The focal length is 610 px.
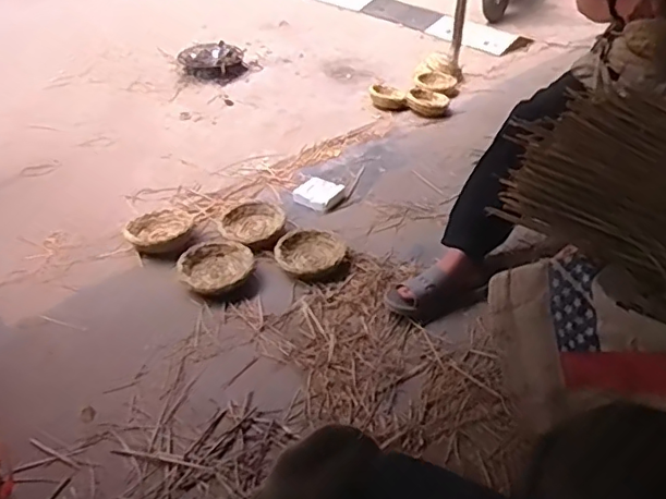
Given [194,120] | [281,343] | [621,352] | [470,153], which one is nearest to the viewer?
[621,352]

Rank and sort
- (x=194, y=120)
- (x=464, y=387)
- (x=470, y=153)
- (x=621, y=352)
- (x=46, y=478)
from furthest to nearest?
(x=194, y=120), (x=470, y=153), (x=464, y=387), (x=46, y=478), (x=621, y=352)

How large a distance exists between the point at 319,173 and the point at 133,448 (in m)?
1.094

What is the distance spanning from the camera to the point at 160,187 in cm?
203.4

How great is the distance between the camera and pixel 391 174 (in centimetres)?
202.7

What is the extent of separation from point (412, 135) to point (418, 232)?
25.97 inches

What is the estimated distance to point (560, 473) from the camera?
0.964 m

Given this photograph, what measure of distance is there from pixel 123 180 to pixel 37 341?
722mm

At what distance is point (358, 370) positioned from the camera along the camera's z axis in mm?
1309

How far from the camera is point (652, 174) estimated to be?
76.2cm

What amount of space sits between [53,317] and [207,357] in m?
0.433

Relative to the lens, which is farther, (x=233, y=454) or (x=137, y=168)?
(x=137, y=168)

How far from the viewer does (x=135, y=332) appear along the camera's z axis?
4.710 feet

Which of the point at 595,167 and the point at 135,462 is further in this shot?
the point at 135,462

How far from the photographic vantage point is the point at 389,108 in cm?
246.1

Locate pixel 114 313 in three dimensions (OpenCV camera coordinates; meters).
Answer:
(-0.533, 0.156, 1.513)

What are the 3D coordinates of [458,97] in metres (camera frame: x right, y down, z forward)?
(0.516, -0.626, 2.485)

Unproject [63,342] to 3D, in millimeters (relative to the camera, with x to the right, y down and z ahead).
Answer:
(-626, 217, 1442)

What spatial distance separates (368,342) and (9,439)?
0.740 meters

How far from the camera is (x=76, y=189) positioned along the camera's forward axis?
2052mm

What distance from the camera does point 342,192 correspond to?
1916 millimetres

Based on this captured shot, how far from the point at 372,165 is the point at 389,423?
110.4 cm

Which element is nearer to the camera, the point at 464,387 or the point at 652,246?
the point at 652,246
